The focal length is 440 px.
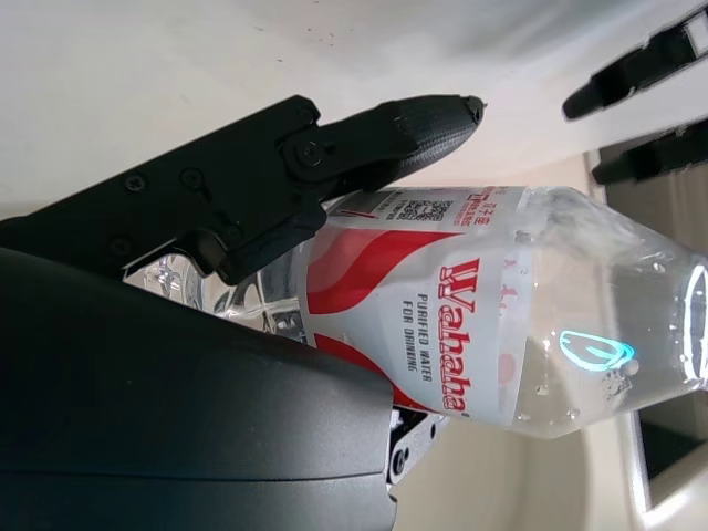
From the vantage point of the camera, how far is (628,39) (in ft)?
0.954
